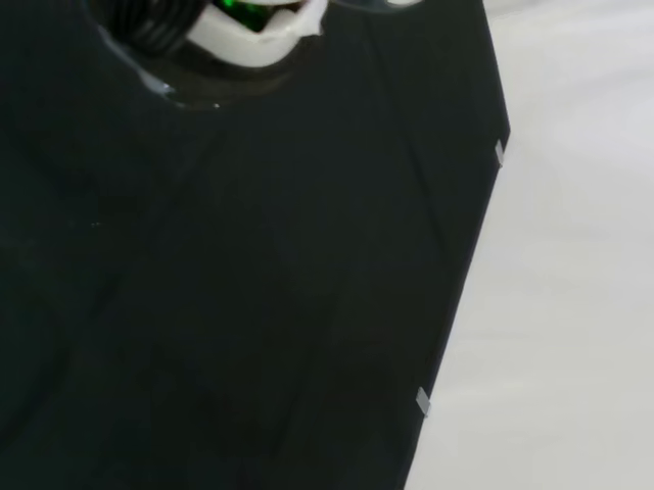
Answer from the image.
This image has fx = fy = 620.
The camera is 29 cm above the tabletop.
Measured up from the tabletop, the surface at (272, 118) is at 0 cm.
